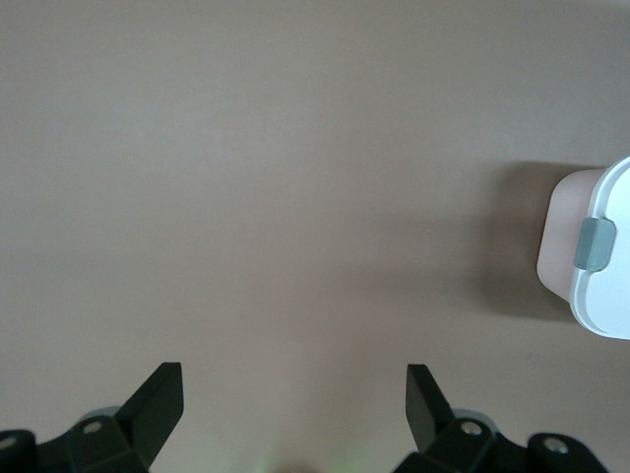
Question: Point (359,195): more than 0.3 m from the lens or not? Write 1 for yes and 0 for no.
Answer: 1

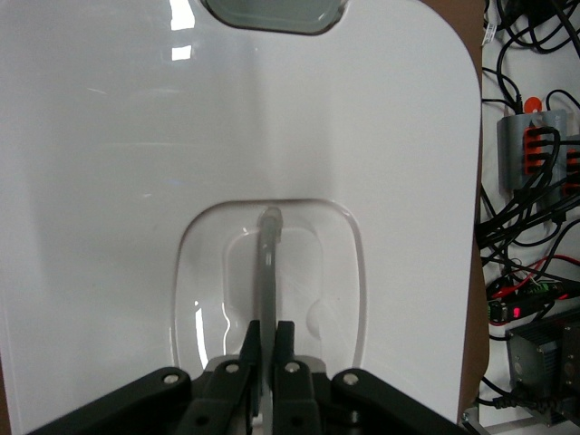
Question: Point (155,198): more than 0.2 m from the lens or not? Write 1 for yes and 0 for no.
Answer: 0

